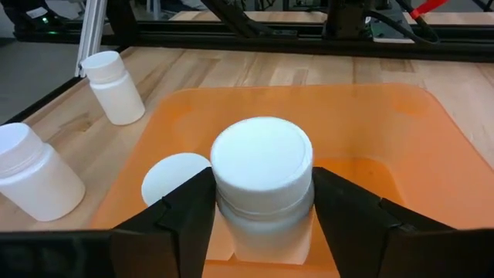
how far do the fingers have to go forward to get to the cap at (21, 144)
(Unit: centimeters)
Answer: 5.2 cm
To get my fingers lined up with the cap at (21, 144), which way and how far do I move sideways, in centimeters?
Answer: left by 15.4 cm
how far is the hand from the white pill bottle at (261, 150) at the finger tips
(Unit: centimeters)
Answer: 2.6 cm
